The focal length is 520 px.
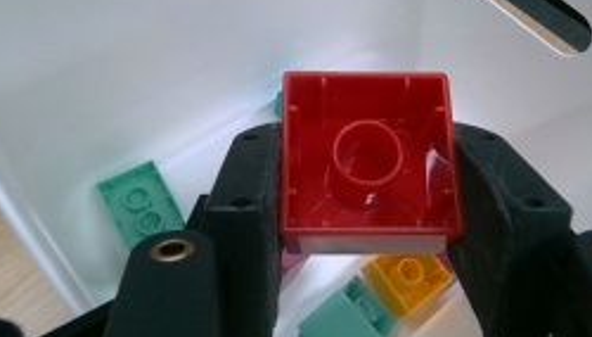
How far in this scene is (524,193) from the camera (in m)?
0.076

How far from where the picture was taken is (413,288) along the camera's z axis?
25.2cm

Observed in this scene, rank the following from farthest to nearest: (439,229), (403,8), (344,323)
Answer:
(403,8) > (344,323) > (439,229)

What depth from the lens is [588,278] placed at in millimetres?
63

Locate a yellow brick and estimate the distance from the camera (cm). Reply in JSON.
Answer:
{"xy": [410, 278], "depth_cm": 25.5}

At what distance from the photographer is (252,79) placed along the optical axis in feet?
1.007

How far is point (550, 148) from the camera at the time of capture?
0.289m

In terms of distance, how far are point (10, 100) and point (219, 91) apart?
0.122 m

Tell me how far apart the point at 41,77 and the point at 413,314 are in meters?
0.197

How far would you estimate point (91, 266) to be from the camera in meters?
0.247

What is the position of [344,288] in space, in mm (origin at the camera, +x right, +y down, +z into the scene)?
(23, 56, 245)

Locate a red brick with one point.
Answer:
[368,160]

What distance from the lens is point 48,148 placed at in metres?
0.216

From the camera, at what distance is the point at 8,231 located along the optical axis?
26.7 cm

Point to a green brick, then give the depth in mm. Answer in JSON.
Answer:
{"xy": [138, 200], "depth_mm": 254}

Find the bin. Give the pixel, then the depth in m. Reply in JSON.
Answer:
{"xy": [105, 32], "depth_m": 0.207}

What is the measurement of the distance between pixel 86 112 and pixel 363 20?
7.20 inches

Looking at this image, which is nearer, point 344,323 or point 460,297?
point 344,323

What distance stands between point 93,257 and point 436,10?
0.238 m

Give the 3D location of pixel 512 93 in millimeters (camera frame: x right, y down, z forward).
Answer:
(129, -44, 299)

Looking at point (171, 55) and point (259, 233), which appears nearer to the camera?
point (259, 233)

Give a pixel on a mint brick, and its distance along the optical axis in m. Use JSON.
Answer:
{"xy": [346, 323], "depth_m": 0.240}
